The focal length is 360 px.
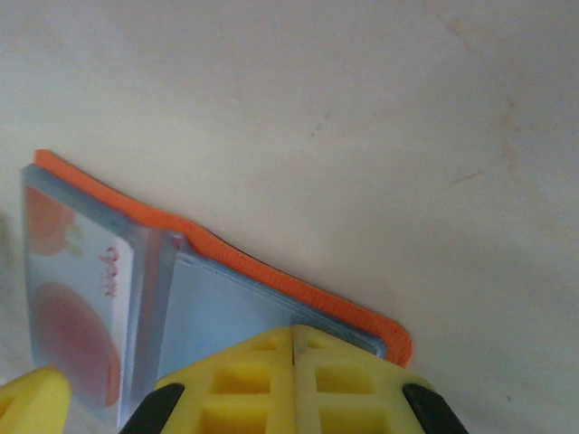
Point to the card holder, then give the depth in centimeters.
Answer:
(270, 267), 10.0 centimeters

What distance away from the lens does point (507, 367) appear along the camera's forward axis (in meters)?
0.079

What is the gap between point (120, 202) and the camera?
0.118m

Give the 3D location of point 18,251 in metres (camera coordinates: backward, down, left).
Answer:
(-0.163, 0.016, 0.125)

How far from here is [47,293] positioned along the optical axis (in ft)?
0.465

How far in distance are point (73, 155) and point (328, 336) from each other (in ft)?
0.359

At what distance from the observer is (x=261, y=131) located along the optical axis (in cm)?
9.1

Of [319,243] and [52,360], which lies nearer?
[319,243]

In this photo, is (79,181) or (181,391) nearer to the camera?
(181,391)

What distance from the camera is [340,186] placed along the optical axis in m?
0.085

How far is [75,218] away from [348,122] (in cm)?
9.7

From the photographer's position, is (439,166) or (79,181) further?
(79,181)

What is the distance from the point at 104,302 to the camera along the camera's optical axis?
0.123 m

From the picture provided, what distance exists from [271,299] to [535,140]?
7.0 cm

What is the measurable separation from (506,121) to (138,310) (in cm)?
11.5

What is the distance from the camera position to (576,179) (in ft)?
0.212

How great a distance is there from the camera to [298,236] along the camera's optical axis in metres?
0.094

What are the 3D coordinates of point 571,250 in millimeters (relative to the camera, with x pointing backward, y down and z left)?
(-68, 7, -55)
